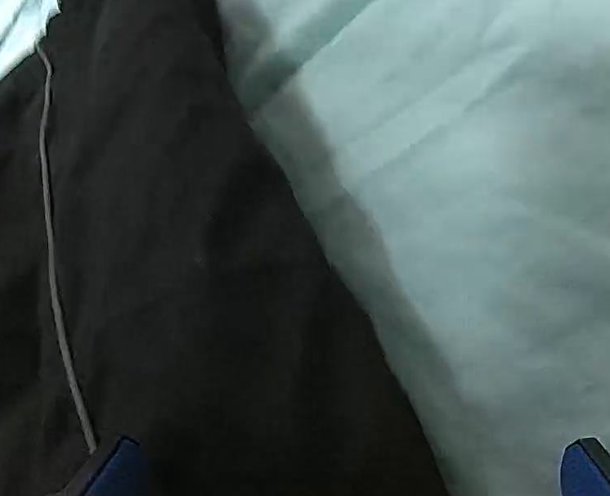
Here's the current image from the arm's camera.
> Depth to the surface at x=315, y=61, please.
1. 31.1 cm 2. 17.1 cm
2
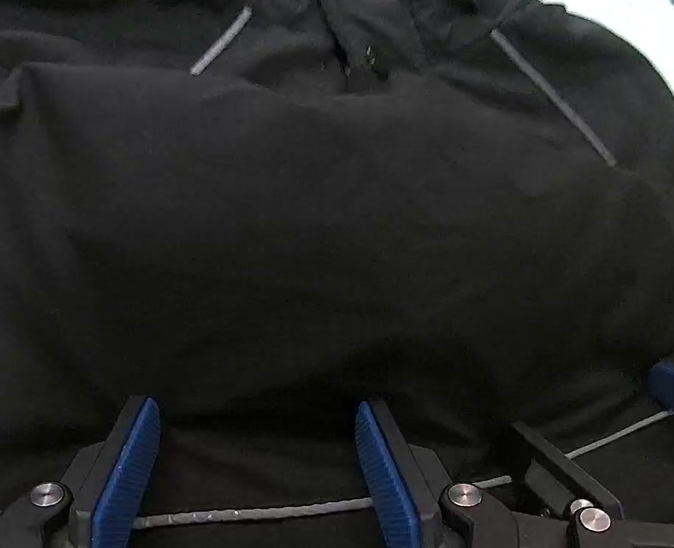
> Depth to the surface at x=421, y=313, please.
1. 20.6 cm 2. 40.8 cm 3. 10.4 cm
3
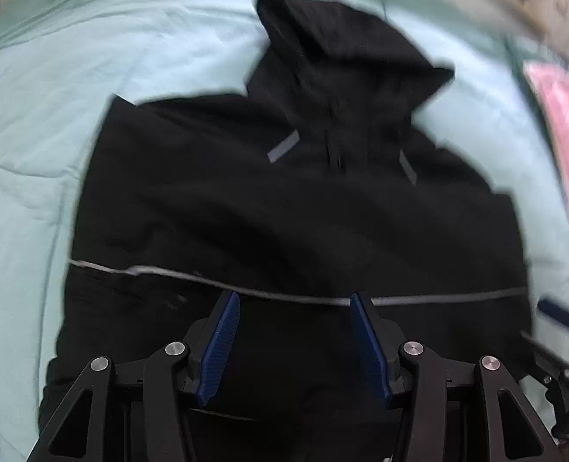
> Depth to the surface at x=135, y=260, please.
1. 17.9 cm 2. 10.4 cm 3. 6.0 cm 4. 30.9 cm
1
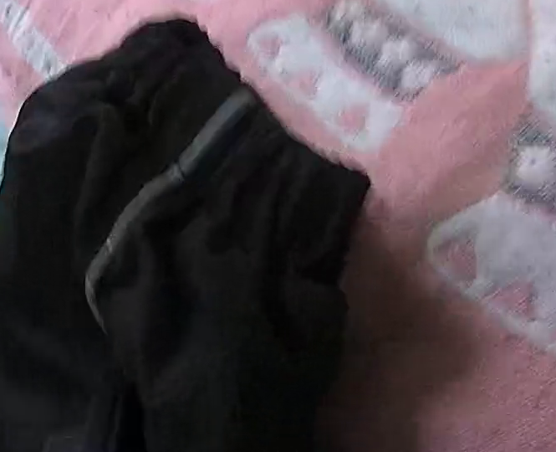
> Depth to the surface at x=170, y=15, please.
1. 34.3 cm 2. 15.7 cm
2
